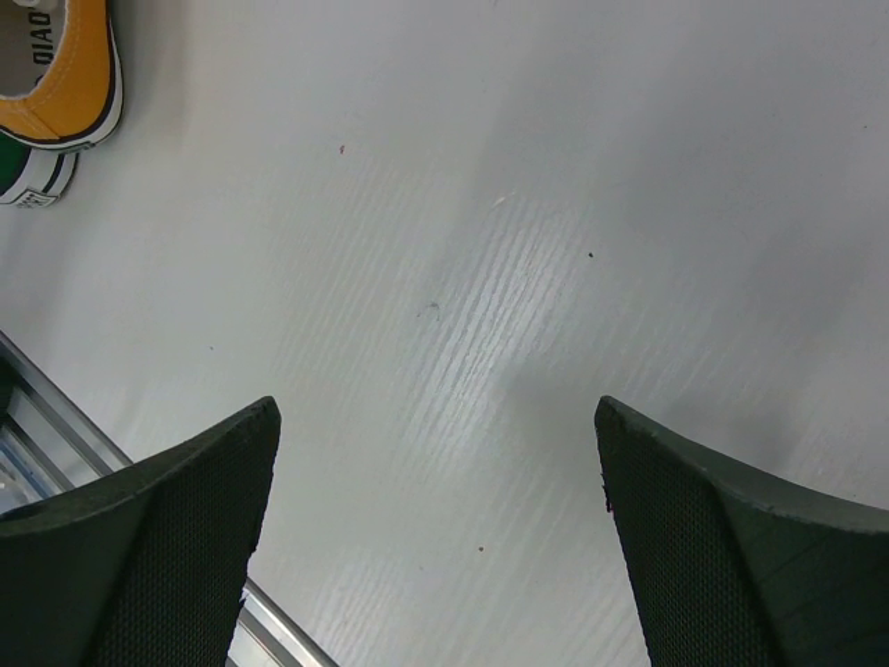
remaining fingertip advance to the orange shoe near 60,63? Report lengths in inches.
7.1 inches

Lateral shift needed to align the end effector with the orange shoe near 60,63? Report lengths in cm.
left: 17.5 centimetres

